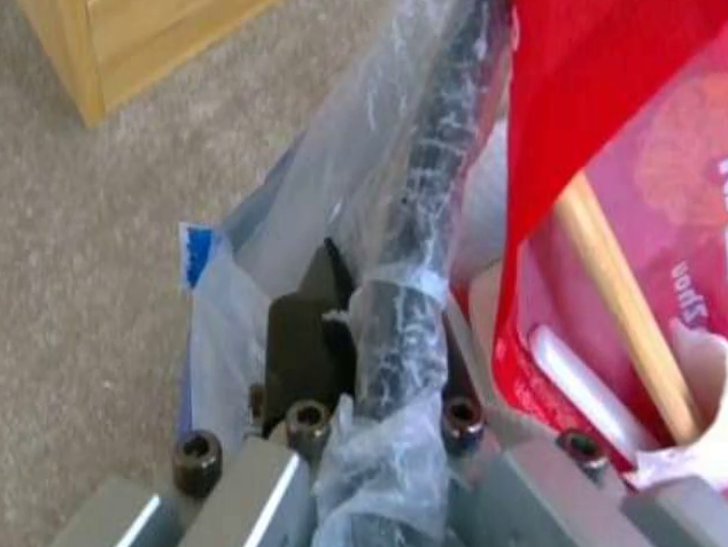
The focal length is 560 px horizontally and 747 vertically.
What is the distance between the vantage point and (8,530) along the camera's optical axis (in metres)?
0.314

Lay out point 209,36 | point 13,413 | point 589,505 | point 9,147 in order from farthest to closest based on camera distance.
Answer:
1. point 209,36
2. point 9,147
3. point 13,413
4. point 589,505

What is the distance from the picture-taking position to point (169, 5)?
39.7 cm

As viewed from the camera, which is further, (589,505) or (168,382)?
(168,382)

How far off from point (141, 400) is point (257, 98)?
0.679 feet

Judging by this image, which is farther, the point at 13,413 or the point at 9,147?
the point at 9,147

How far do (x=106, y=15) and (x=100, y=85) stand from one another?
46 mm

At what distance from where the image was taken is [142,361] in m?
0.368

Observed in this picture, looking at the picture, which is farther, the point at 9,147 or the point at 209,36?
the point at 209,36

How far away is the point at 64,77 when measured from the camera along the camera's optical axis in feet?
1.310

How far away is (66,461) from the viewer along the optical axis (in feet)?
1.098

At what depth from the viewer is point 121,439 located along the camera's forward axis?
349 mm

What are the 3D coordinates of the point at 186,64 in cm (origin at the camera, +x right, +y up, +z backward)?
(-14.5, 12.8, -44.9)

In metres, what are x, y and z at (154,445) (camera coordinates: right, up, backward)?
(-0.138, -0.085, -0.354)

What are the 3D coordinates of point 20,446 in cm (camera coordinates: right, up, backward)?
(-21.7, -8.2, -32.9)

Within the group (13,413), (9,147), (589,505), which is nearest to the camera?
(589,505)

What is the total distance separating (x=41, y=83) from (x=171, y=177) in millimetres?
117

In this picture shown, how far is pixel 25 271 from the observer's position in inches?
14.29

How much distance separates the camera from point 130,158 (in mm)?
411

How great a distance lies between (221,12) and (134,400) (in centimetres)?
24.1

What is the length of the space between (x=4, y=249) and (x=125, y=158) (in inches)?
3.90

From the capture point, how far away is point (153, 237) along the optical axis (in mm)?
397

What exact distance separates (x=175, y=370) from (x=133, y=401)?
0.031 m
